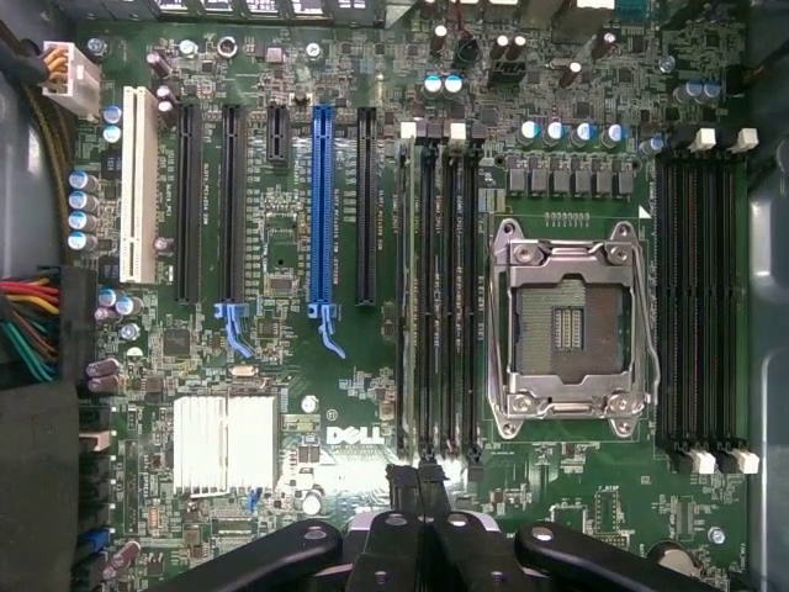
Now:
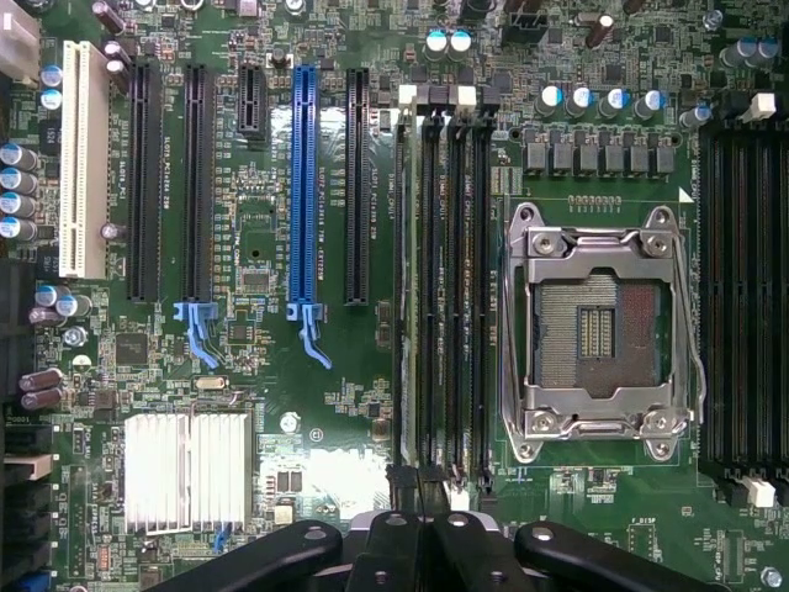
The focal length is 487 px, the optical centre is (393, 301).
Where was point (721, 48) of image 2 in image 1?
[674, 88]
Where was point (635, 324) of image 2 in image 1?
[601, 322]
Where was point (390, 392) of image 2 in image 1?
[393, 379]
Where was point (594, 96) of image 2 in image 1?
[567, 129]
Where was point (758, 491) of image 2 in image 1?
[701, 461]
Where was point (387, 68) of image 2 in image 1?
[391, 105]
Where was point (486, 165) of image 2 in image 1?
[474, 188]
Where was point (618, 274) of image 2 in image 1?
[586, 279]
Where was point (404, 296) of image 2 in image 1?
[405, 298]
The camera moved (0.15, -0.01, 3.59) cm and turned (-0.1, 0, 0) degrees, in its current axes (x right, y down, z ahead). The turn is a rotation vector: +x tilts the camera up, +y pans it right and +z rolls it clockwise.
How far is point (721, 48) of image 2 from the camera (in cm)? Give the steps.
Same point in image 1: (674, 88)
Lens distortion: small
With the camera's turn undone = (674, 88) rotated by (0.1, 0, 0) degrees = (674, 87)
Shift in x = 674 - 721 = -47 px
Pixels from centre = 674 - 393 = 281 px
Depth = (focal length * move right - pixels from centre * move ahead) / shift = (487 * 0.15 - 281 * 3.59) / (-47) = (73.05 - 1008.79) / (-47) = -935.74 / (-47) = 19.9 cm
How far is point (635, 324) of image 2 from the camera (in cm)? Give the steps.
Same point in image 1: (601, 322)
Lens distortion: small
With the camera's turn undone = (601, 322) rotated by (0.1, 0, 0) degrees = (601, 321)
Shift in x = 601 - 635 = -34 px
Pixels from centre = 601 - 393 = 208 px
Depth = (focal length * move right - pixels from centre * move ahead) / shift = (487 * 0.15 - 208 * 3.59) / (-34) = (73.05 - 746.72) / (-34) = -673.67 / (-34) = 19.8 cm
